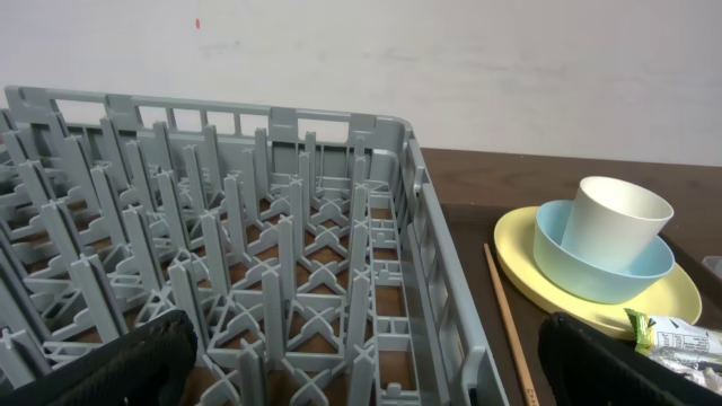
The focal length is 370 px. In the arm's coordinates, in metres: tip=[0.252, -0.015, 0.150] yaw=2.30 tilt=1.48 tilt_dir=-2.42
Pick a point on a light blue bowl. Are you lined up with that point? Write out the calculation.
Light blue bowl: pixel (605, 287)
Where the gripper would land, going straight down: below the picture
Gap right in the picture ≈ 0.226 m
Gap up in the picture ≈ 0.169 m
Picture right, in the arm's axes = (cos(yaw), sin(yaw)) = (cos(2.30), sin(2.30)) = (-0.666, 0.746)
Picture up, in the arm's axes = (-sin(yaw), cos(yaw)) = (-0.746, -0.666)
Move = gap right × picture right + gap up × picture up = 0.226 × (-0.666, 0.746) + 0.169 × (-0.746, -0.666) = (-0.277, 0.056) m
New position = tip + move = (0.252, -0.015) + (-0.277, 0.056) = (-0.025, 0.041) m
Distance to move = √((-0.277)² + 0.056²) = 0.283 m
Lined up (within 0.02 m)? 0.283 ≥ 0.02, so no
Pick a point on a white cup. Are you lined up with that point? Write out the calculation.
White cup: pixel (621, 214)
Where the gripper would land, going straight down: below the picture
Gap right in the picture ≈ 0.225 m
Gap up in the picture ≈ 0.190 m
Picture right, in the arm's axes = (cos(yaw), sin(yaw)) = (cos(2.30), sin(2.30)) = (-0.666, 0.746)
Picture up, in the arm's axes = (-sin(yaw), cos(yaw)) = (-0.746, -0.666)
Move = gap right × picture right + gap up × picture up = 0.225 × (-0.666, 0.746) + 0.190 × (-0.746, -0.666) = (-0.292, 0.041) m
New position = tip + move = (0.252, -0.015) + (-0.292, 0.041) = (-0.040, 0.026) m
Distance to move = √((-0.292)² + 0.041²) = 0.295 m
Lined up (within 0.02 m)? 0.295 ≥ 0.02, so no
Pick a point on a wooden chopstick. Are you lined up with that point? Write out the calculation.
Wooden chopstick: pixel (522, 370)
Where the gripper would land, going straight down: below the picture
Gap right in the picture ≈ 0.135 m
Gap up in the picture ≈ 0.101 m
Picture right, in the arm's axes = (cos(yaw), sin(yaw)) = (cos(2.30), sin(2.30)) = (-0.666, 0.746)
Picture up, in the arm's axes = (-sin(yaw), cos(yaw)) = (-0.746, -0.666)
Move = gap right × picture right + gap up × picture up = 0.135 × (-0.666, 0.746) + 0.101 × (-0.746, -0.666) = (-0.165, 0.033) m
New position = tip + move = (0.252, -0.015) + (-0.165, 0.033) = (0.087, 0.018) m
Distance to move = √((-0.165)² + 0.033²) = 0.168 m
Lined up (within 0.02 m)? 0.168 ≥ 0.02, so no
